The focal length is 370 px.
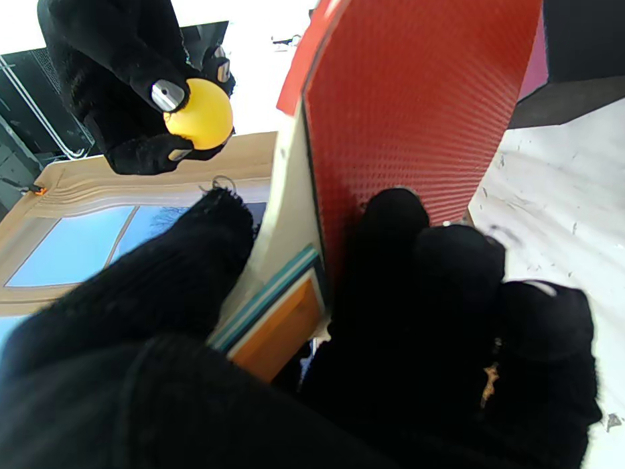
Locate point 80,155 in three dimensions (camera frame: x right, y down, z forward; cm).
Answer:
(-182.3, -62.4, 285.8)

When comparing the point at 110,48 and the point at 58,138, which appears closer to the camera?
the point at 110,48

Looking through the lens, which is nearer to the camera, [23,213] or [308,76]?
[308,76]

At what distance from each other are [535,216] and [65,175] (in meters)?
1.115

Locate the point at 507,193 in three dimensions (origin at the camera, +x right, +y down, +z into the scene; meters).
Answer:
(0.237, -0.050, 0.445)

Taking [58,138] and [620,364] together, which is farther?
[58,138]

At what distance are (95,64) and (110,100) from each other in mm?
22

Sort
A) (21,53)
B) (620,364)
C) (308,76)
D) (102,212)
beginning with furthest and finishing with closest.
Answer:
1. (21,53)
2. (102,212)
3. (620,364)
4. (308,76)

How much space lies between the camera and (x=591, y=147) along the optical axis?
28.5 cm

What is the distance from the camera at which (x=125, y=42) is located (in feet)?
0.600

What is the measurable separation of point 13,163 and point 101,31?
3039 mm

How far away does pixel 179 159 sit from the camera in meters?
0.218

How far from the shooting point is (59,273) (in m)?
0.720

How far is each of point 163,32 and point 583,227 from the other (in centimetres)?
35.0

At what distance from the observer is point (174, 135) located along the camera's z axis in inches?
8.32

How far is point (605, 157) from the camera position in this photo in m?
0.270

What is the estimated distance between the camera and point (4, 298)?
0.681 meters

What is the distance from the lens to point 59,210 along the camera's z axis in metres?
0.883

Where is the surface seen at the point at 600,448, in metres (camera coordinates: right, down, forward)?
(0.239, 0.178, 0.298)

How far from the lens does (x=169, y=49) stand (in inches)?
9.47

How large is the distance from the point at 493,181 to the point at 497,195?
0.077 feet

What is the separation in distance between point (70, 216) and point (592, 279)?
98.4 centimetres

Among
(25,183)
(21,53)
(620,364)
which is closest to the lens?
(620,364)
